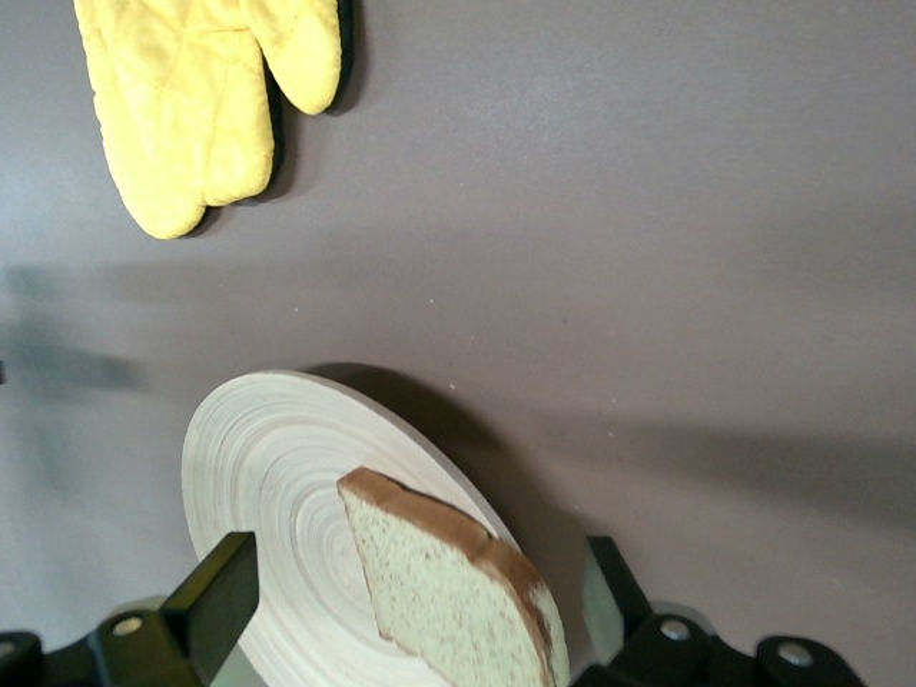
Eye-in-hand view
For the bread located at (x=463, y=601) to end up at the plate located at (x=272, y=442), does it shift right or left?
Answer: left
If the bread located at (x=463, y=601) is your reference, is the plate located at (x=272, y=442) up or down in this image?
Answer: up
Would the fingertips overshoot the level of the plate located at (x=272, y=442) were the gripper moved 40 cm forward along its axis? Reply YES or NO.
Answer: YES
